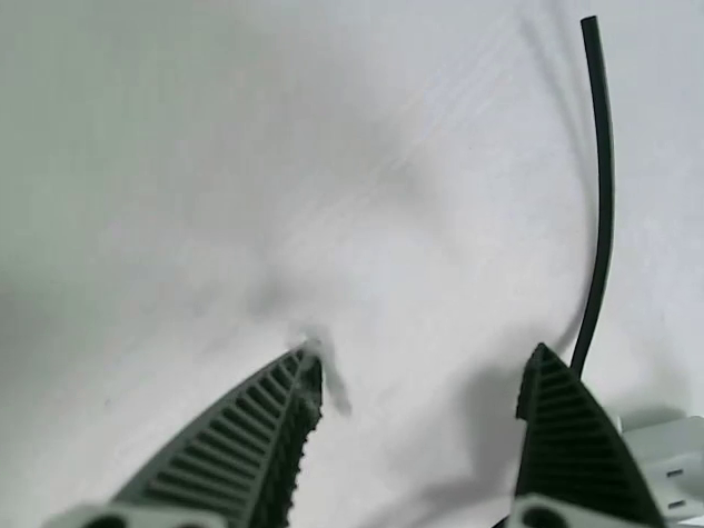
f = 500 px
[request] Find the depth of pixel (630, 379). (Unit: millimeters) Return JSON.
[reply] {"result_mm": 185}
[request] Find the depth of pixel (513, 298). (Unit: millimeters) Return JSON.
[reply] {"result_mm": 166}
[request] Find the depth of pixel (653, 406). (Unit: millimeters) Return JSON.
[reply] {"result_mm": 190}
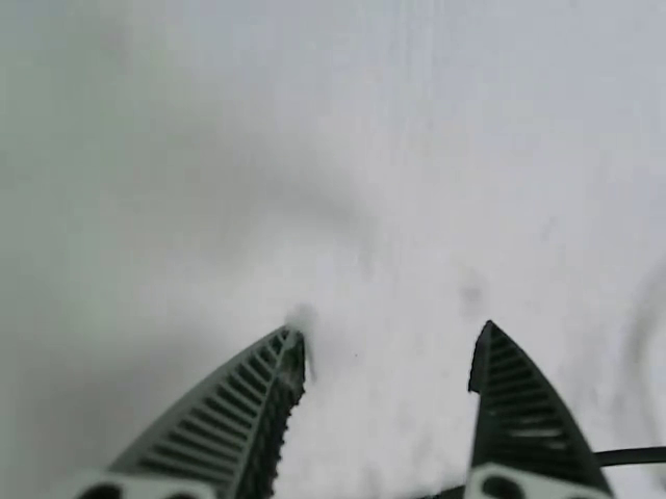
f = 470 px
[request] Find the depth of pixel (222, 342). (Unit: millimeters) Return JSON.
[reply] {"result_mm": 170}
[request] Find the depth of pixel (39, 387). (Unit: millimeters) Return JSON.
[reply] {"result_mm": 176}
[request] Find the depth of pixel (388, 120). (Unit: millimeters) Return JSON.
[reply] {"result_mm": 157}
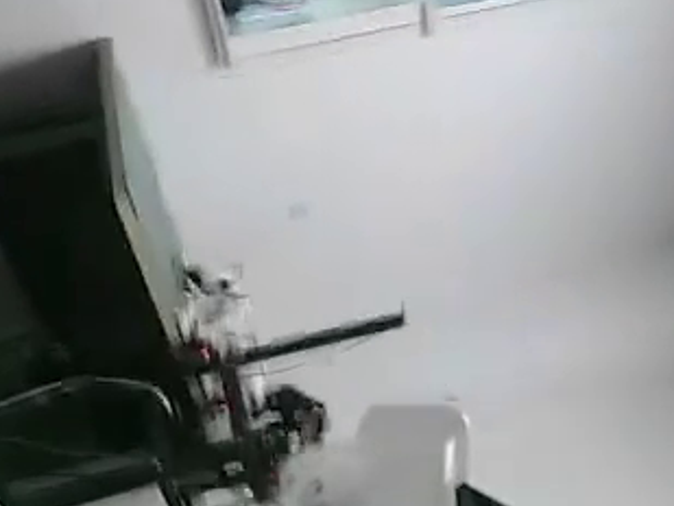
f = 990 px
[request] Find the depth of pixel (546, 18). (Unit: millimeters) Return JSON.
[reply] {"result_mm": 2498}
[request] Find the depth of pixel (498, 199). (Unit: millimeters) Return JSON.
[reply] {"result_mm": 2935}
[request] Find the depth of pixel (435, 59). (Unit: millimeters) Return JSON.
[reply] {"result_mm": 2505}
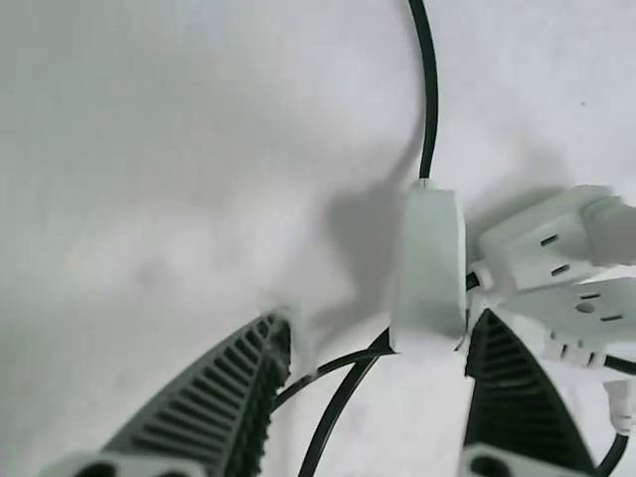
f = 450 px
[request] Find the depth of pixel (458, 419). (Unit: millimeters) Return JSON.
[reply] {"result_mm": 170}
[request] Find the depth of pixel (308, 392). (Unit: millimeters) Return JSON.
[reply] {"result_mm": 161}
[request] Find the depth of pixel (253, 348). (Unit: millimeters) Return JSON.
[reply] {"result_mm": 110}
